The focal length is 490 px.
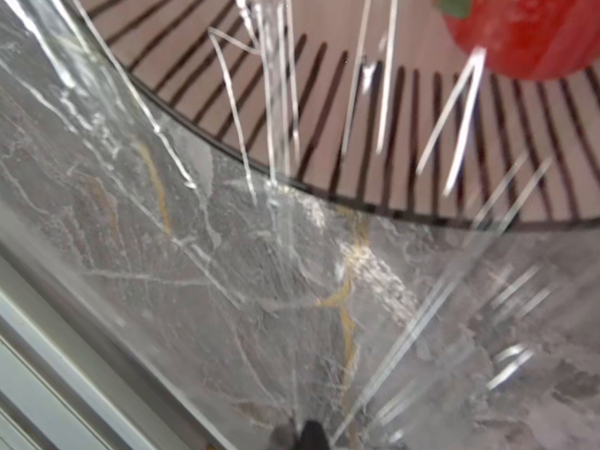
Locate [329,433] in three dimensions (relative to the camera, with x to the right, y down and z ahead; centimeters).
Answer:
(1.0, 6.3, 16.8)

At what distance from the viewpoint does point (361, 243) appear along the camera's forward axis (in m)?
0.14

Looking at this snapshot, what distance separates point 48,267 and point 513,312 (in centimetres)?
15.1

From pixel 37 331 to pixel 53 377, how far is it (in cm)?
2.0

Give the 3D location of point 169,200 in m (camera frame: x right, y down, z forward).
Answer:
(-0.040, -0.008, 0.150)

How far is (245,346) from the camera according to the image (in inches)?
6.43

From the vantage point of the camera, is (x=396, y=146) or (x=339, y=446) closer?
(x=396, y=146)

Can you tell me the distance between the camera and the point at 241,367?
0.17 metres

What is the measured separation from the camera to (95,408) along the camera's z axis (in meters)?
0.19

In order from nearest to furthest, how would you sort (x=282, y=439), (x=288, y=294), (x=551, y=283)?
1. (x=282, y=439)
2. (x=551, y=283)
3. (x=288, y=294)

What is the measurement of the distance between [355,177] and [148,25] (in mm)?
51

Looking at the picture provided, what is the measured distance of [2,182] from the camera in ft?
0.53

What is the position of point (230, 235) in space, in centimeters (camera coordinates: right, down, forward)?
(-2.1, 0.2, 14.9)

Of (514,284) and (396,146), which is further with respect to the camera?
(514,284)

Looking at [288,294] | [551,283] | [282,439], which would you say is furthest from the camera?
[288,294]

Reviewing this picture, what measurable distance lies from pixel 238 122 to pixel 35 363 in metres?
0.15

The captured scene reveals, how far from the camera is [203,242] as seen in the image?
15.2 cm

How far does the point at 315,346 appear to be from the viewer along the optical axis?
157 millimetres

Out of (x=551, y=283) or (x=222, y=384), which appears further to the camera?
(x=222, y=384)

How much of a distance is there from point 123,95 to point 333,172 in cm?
8.0

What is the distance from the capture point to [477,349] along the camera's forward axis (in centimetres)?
14.4

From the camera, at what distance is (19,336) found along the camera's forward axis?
19.0cm
